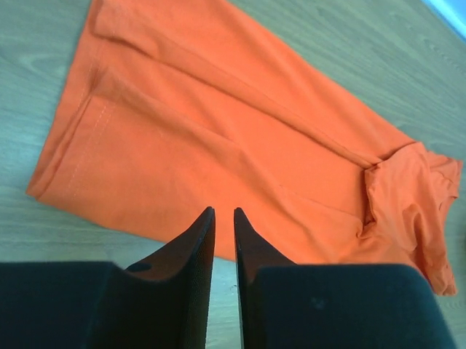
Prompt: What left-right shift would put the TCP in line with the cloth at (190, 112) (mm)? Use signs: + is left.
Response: 33

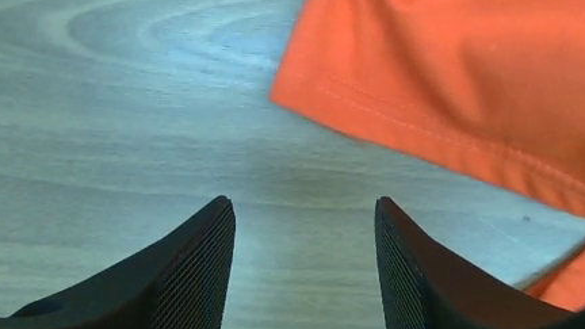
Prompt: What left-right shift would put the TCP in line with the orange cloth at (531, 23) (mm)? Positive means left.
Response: -76

